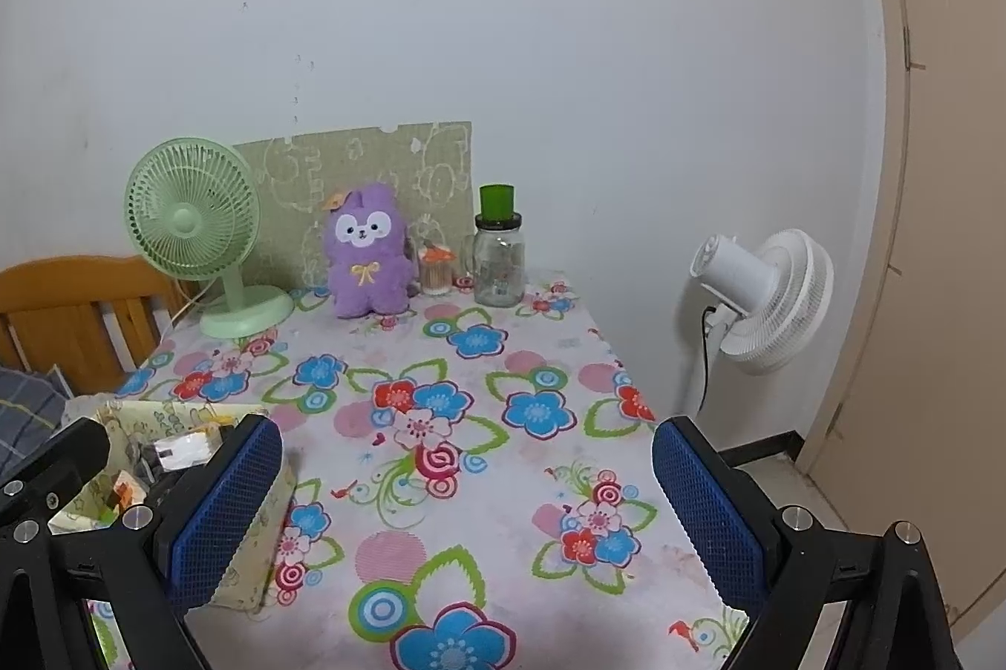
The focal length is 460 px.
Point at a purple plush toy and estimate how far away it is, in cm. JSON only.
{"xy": [372, 272], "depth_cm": 69.7}
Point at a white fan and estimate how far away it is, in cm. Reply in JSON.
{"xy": [776, 292], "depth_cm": 67.7}
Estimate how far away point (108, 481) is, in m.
0.316
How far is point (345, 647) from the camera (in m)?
0.243
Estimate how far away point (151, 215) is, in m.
0.533
